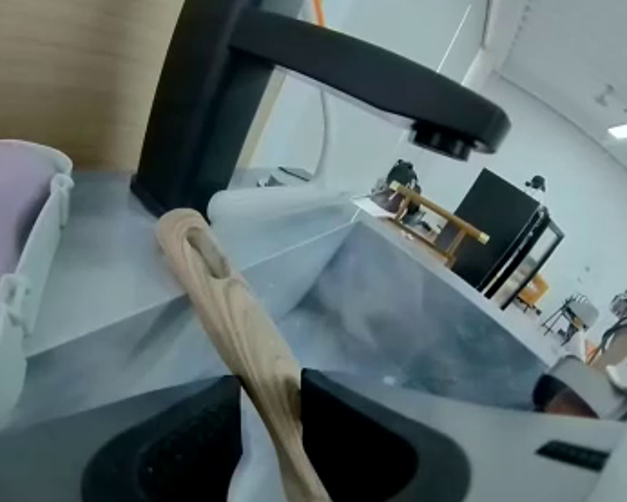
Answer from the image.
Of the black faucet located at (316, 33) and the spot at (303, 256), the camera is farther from the spot at (303, 256).
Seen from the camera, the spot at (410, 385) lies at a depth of 0.330 meters.
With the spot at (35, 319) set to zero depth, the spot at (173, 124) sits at 0.058 meters.
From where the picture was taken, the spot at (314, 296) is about 0.365 meters away.
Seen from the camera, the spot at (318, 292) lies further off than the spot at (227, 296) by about 0.257 meters.
